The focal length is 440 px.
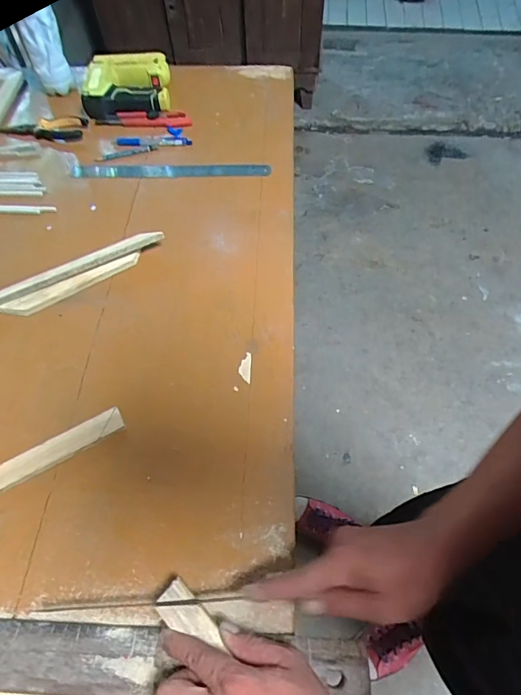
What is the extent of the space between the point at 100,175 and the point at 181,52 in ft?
5.059

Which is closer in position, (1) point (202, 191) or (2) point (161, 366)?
(2) point (161, 366)

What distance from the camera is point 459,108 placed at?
2.112 metres

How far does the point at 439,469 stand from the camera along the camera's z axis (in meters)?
1.256

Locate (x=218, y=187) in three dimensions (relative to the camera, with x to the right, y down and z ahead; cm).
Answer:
(-6.6, -25.2, 69.7)

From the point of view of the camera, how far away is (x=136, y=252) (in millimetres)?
609

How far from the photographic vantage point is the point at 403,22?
7.651 ft

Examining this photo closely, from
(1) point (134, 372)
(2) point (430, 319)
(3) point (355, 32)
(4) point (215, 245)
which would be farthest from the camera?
(3) point (355, 32)

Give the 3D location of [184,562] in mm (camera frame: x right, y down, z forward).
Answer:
(-72, 204, 419)

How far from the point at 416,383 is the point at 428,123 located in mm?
1378

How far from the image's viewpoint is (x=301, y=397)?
135.8 centimetres

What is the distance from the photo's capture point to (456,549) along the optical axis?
1.116ft

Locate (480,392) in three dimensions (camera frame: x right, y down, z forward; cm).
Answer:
(69.2, 14.1, 139.1)

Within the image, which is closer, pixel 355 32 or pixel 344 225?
pixel 344 225

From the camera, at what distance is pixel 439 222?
5.668 feet

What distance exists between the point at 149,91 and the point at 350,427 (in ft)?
3.256

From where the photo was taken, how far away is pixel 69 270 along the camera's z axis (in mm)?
582

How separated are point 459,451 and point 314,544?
20.22 inches

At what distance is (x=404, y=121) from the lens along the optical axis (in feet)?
6.809

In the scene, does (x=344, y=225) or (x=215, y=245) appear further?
(x=344, y=225)

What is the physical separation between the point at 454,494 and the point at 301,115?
6.742 feet

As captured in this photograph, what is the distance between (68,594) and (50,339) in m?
0.290

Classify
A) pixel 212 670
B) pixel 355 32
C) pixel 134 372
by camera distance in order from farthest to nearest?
pixel 355 32 > pixel 134 372 > pixel 212 670
